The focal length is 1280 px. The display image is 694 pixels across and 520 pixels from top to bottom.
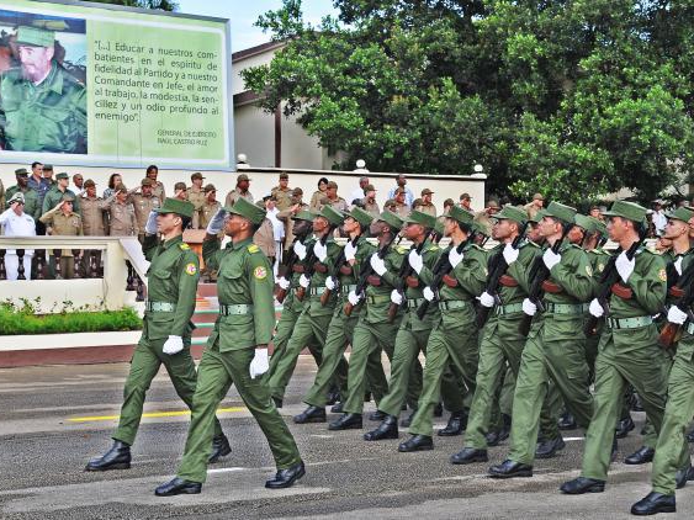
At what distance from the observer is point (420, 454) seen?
993 cm

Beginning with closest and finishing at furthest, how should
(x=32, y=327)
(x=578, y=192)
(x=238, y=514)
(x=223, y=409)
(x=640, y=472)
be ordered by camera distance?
(x=238, y=514) → (x=640, y=472) → (x=223, y=409) → (x=32, y=327) → (x=578, y=192)

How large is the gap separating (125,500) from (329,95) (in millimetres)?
19167

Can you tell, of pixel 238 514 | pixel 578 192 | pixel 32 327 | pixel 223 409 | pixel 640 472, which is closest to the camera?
pixel 238 514

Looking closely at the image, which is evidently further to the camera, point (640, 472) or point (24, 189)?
point (24, 189)

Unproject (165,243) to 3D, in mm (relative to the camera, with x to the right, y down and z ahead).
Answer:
(-1281, -118, 9030)

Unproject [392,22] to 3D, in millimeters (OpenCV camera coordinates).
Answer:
(973, -5062, 27289)

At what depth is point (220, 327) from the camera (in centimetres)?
837

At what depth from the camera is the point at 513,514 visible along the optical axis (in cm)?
765

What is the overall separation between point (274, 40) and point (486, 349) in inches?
781

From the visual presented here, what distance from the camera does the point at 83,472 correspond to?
8.91 m

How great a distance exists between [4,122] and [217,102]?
160 inches

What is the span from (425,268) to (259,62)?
2033 centimetres

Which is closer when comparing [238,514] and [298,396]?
[238,514]

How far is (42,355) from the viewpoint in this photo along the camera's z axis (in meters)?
17.0

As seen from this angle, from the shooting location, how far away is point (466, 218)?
34.2 ft

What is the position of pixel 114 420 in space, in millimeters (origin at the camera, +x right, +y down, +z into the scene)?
(-2109, 1456, 11563)

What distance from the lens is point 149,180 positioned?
67.1 feet

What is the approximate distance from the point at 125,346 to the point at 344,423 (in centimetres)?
718

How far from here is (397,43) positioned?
26.3m

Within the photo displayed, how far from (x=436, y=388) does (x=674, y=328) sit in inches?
97.1

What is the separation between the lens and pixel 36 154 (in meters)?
22.6

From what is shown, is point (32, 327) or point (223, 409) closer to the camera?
point (223, 409)
